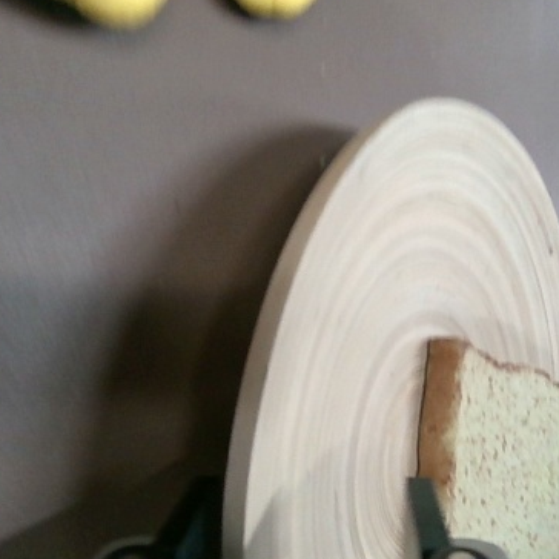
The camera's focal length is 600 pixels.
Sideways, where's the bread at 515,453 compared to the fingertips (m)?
Right by 0.089 m.
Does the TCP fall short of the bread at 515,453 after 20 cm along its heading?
No.
